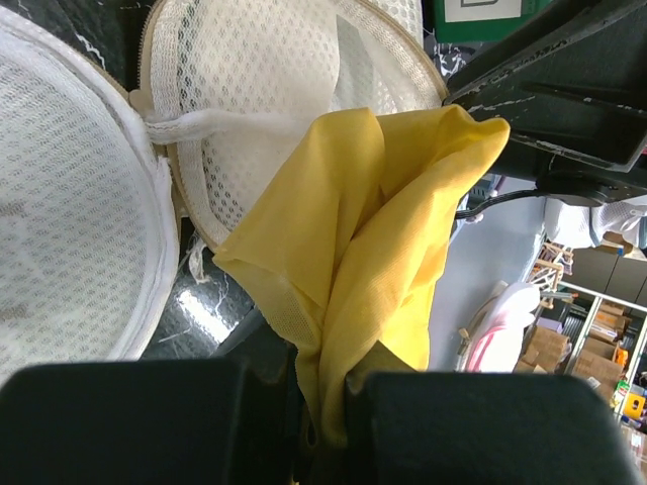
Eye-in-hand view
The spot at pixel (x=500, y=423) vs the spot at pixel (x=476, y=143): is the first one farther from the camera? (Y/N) N.
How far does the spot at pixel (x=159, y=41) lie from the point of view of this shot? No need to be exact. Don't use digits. Fourteen centimetres.
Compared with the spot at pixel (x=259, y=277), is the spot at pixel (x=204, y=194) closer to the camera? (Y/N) N.
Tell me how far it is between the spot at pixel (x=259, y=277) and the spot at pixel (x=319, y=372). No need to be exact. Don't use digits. Three centimetres.
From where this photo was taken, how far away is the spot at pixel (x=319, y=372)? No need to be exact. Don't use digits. Nine centimetres.
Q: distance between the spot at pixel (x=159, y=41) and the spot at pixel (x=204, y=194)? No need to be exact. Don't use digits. Six centimetres.
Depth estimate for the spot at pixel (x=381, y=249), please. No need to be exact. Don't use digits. Ten centimetres.
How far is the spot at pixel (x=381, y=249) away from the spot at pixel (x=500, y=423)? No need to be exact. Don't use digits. Seven centimetres.
